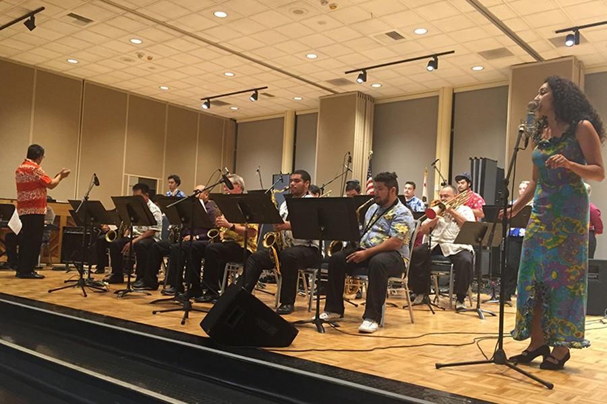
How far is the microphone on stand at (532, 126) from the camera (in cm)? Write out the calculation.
Edges: (534, 100), (532, 146)
Actual span ≈ 25.2 cm
Apparent span = √((534 − 532)² + (146 − 100)²) = 46 px
Focal length ≈ 560 px
Distance = focal length × actual span ÷ apparent span = 560 × 25.2 ÷ 46 = 306.8 cm
